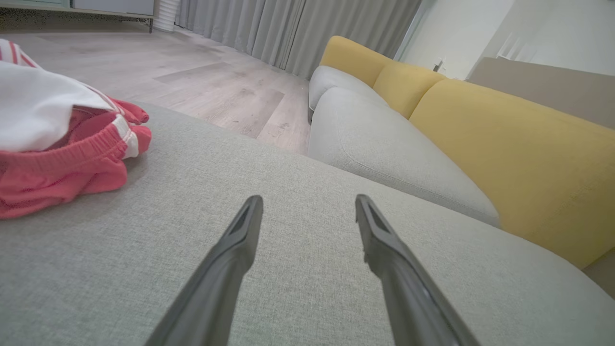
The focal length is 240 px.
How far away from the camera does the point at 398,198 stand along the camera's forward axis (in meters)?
0.399

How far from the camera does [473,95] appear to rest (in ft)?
3.556

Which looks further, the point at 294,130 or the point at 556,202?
the point at 294,130

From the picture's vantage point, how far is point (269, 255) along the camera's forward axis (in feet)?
0.661

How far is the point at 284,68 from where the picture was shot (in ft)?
11.048

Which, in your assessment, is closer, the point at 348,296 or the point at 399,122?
the point at 348,296

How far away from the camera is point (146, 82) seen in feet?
4.234

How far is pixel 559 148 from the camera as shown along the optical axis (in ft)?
2.101

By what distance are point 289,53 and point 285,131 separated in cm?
233.8

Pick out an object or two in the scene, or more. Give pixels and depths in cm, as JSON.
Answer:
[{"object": "garment", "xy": [62, 149], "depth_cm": 15.2}]

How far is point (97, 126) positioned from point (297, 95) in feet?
7.669

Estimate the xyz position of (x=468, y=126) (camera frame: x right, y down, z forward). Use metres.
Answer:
(0.711, -0.252, 1.025)

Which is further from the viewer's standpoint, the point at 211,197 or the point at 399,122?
the point at 399,122

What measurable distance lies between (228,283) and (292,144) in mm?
1304

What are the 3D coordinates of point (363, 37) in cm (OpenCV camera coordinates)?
(75.2, -197.3, 312.9)

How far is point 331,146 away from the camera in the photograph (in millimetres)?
705

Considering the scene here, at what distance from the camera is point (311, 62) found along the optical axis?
3305 millimetres

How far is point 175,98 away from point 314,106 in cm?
87.6
